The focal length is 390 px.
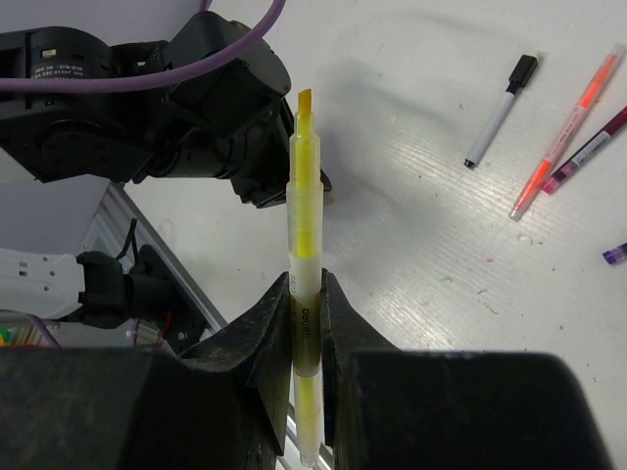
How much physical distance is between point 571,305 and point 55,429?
1.115 ft

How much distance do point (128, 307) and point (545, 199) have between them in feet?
1.62

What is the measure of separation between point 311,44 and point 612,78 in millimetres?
331

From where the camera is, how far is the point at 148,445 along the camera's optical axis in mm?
32

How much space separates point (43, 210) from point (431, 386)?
82.8cm

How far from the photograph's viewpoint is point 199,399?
0.145 ft

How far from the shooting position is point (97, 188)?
0.73 meters

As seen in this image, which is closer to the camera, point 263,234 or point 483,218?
point 483,218

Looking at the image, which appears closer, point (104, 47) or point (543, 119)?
point (104, 47)

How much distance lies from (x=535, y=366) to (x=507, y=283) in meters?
0.32

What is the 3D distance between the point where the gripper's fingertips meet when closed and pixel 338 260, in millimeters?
272

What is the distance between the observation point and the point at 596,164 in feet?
0.97

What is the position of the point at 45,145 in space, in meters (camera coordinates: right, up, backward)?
(-0.151, 0.048, -0.208)

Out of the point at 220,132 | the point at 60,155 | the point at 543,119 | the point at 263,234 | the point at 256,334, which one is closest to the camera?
the point at 256,334

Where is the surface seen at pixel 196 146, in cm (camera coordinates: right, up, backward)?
(-8.7, 6.1, -26.9)

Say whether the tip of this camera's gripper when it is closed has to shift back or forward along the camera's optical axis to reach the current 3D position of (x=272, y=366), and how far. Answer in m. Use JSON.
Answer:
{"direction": "back", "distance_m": 0.067}

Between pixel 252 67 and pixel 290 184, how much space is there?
153mm

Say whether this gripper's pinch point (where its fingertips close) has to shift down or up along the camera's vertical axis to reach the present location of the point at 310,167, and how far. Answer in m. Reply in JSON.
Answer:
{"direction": "up", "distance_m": 0.035}

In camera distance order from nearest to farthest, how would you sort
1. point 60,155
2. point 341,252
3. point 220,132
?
point 60,155
point 220,132
point 341,252

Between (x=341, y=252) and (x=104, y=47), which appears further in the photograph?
(x=341, y=252)

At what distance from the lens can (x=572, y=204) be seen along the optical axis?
0.990ft

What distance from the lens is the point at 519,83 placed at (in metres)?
0.33

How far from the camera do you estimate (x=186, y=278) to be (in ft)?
1.84

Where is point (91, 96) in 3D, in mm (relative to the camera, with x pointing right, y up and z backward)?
(-126, 75, -210)

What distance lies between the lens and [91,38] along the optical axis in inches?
9.05

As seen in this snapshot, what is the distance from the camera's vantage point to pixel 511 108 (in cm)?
33.9

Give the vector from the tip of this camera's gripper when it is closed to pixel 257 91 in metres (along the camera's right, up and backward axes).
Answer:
(-0.034, 0.105, -0.087)
